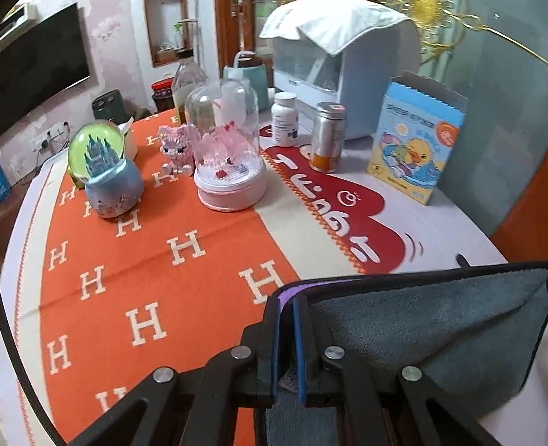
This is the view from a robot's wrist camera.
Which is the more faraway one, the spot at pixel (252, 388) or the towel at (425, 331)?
The towel at (425, 331)
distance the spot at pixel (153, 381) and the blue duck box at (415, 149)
15.9 inches
